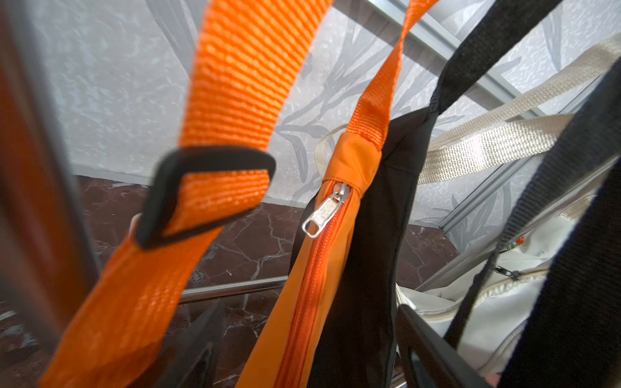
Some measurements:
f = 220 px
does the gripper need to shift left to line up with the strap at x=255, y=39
yes
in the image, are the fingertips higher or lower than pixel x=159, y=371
higher
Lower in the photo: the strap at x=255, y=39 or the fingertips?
the fingertips
